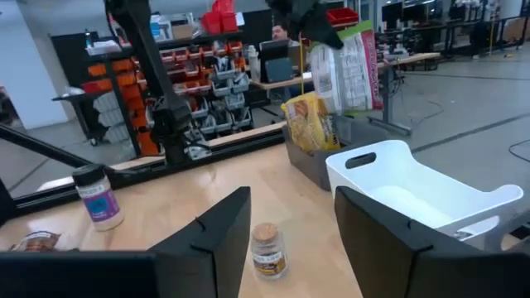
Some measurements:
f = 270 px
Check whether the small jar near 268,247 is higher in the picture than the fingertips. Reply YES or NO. NO
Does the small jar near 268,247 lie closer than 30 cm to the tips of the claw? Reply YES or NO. YES
